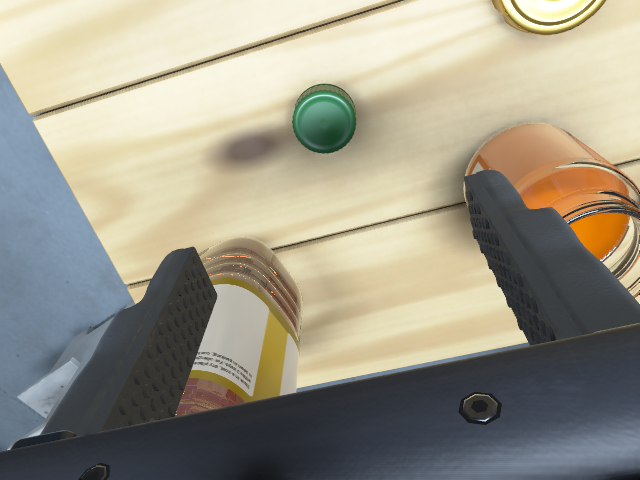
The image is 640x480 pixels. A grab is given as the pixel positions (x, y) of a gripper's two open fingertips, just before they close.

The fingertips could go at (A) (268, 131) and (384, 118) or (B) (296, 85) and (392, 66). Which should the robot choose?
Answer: A

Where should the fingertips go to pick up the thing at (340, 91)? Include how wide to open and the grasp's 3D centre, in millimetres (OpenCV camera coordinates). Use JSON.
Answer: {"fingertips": [[276, 112], [373, 120]], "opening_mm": 56, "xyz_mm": [3, -71, 292]}

